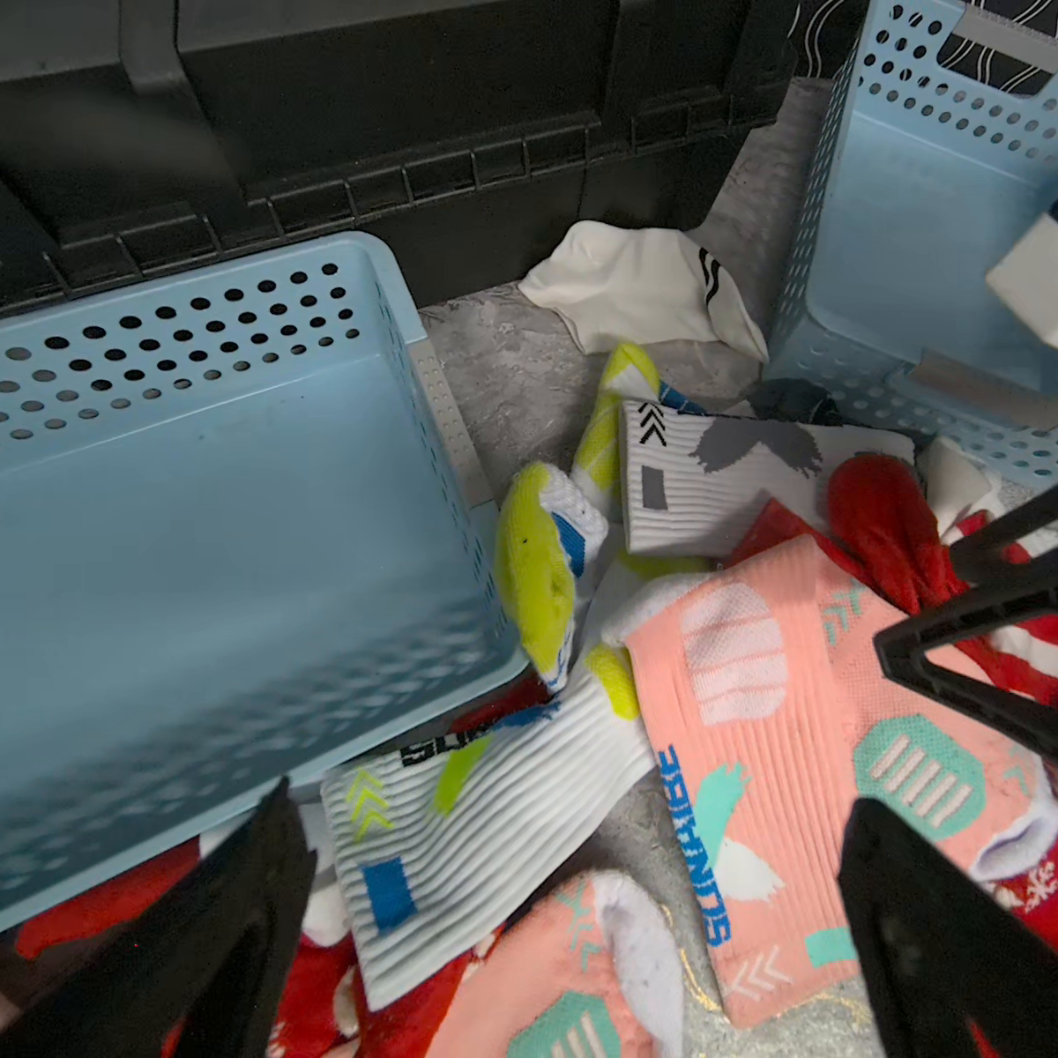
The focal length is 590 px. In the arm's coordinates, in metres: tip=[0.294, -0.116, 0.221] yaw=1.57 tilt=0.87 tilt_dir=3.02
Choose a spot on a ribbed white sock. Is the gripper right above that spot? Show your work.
Ribbed white sock: pixel (477, 826)
Spot straight below the gripper: (519, 791)
Gap right in the image ≈ -0.016 m
Gap up in the image ≈ -0.012 m
Image right, in the arm's axes = (cos(yaw), sin(yaw)) = (cos(1.57), sin(1.57)) = (0.001, 1.000)
Image up, in the arm's axes = (-sin(yaw), cos(yaw)) = (-1.000, 0.001)
Move = gap right × image right + gap up × image up = -0.016 × (0.001, 1.000) + (-0.012) × (-1.000, 0.001) = (0.012, -0.016) m
Target = tip + move = (0.294, -0.116) + (0.012, -0.016) = (0.306, -0.132) m
Distance to move = √(0.012² + (-0.016)²) = 0.02000 m
Lined up (within 0.02 m)? 0.02000 ≥ 0.02, so no
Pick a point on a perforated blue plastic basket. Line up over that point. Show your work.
Perforated blue plastic basket: pixel (111, 548)
Spot straight below the gripper: (519, 791)
Gap right in the image ≈ -0.207 m
Gap up in the image ≈ 0.103 m
Image right, in the arm's axes = (cos(yaw), sin(yaw)) = (cos(1.57), sin(1.57)) = (0.001, 1.000)
Image up, in the arm's axes = (-sin(yaw), cos(yaw)) = (-1.000, 0.001)
Move = gap right × image right + gap up × image up = -0.207 × (0.001, 1.000) + 0.103 × (-1.000, 0.001) = (-0.103, -0.207) m
Target = tip + move = (0.294, -0.116) + (-0.103, -0.207) = (0.191, -0.323) m
Distance to move = √((-0.103)² + (-0.207)²) = 0.231 m
Lined up already (within 0.02 m)? 0.231 ≥ 0.02, so no
